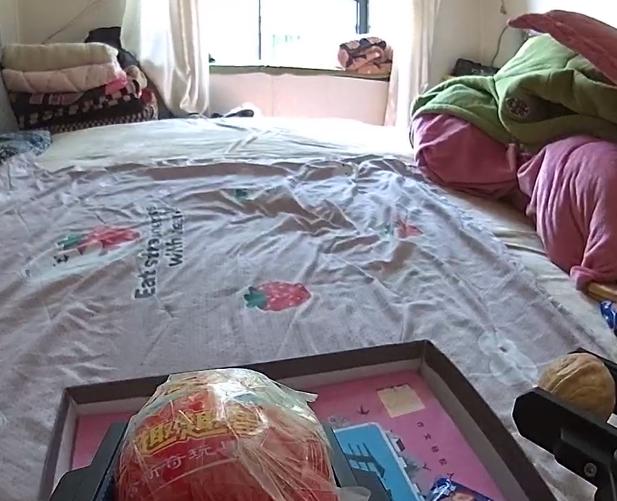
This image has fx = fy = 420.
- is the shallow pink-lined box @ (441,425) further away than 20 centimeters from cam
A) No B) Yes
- B
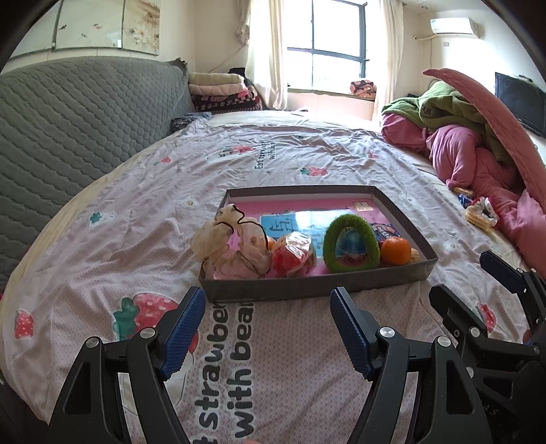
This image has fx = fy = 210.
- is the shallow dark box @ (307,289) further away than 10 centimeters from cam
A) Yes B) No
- A
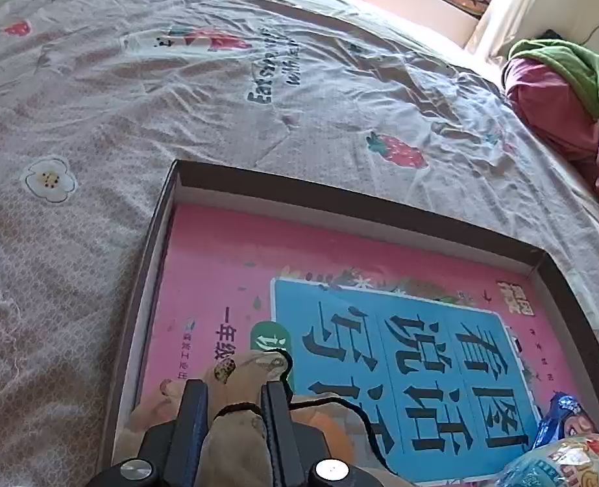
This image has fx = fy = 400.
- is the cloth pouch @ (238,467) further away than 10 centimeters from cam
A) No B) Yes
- A
